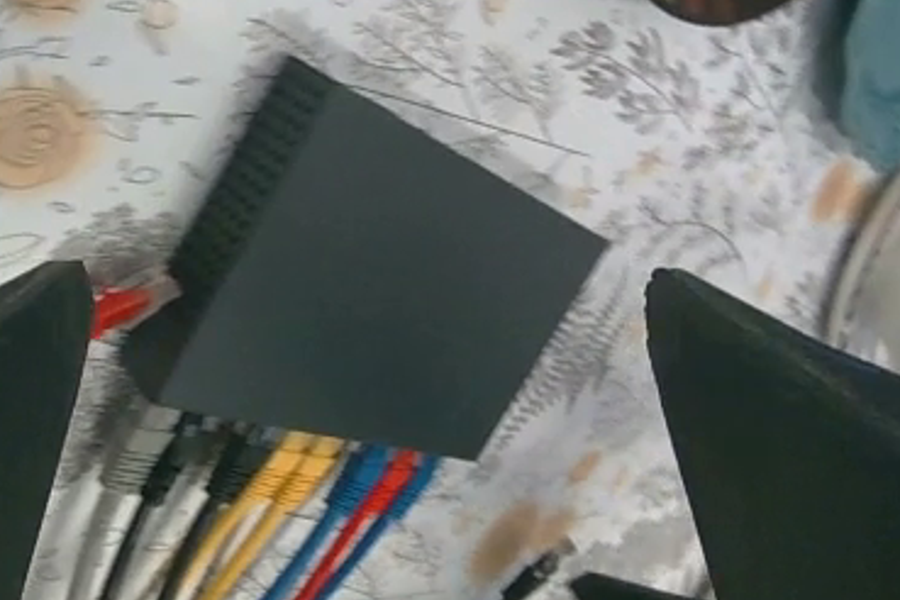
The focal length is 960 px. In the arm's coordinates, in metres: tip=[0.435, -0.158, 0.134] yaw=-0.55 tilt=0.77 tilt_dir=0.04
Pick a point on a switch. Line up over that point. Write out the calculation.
Switch: at (367, 284)
Going straight down, the gripper lands at: (69, 75)
Gap right in the image ≈ 0.070 m
Gap up in the image ≈ -0.076 m
Image right, in the arm's axes = (cos(yaw), sin(yaw)) = (cos(-0.55), sin(-0.55)) = (0.853, -0.523)
Image up, in the arm's axes = (-sin(yaw), cos(yaw)) = (0.523, 0.853)
Move = gap right × image right + gap up × image up = 0.070 × (0.853, -0.523) + (-0.076) × (0.523, 0.853) = (0.020, -0.101) m
Target = tip + move = (0.435, -0.158) + (0.020, -0.101) = (0.455, -0.259) m
Distance to move = √(0.020² + (-0.101)²) = 0.103 m
Lined up before moving (within 0.02 m)? 0.103 ≥ 0.02, so no
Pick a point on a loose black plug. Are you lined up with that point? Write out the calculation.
Loose black plug: at (535, 564)
Going straight down, the gripper lands at: (69, 75)
Gap right in the image ≈ 0.182 m
Gap up in the image ≈ -0.293 m
Image right, in the arm's axes = (cos(yaw), sin(yaw)) = (cos(-0.55), sin(-0.55)) = (0.853, -0.523)
Image up, in the arm's axes = (-sin(yaw), cos(yaw)) = (0.523, 0.853)
Move = gap right × image right + gap up × image up = 0.182 × (0.853, -0.523) + (-0.293) × (0.523, 0.853) = (0.002, -0.345) m
Target = tip + move = (0.435, -0.158) + (0.002, -0.345) = (0.437, -0.503) m
Distance to move = √(0.002² + (-0.345)²) = 0.345 m
Lined up (within 0.02 m)? 0.345 ≥ 0.02, so no
